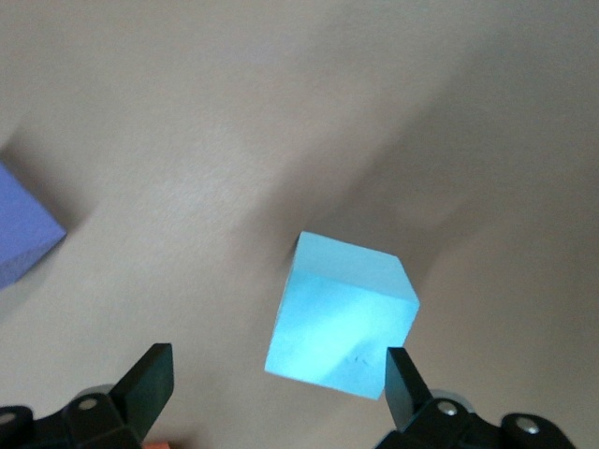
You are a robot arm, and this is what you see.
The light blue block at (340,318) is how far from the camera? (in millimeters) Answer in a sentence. Looking through the camera, the light blue block at (340,318) is about 171 mm away.
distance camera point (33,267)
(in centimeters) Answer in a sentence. The range from the camera to point (33,267) is 23.6 cm.
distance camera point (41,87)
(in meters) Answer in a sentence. From the lens, point (41,87) is about 0.204 m away.
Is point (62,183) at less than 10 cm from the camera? No.
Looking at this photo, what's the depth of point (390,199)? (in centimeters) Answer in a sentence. The estimated depth of point (390,199) from the camera is 21.3 cm.
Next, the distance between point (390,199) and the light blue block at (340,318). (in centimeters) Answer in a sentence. The distance of point (390,199) from the light blue block at (340,318) is about 8.0 cm.
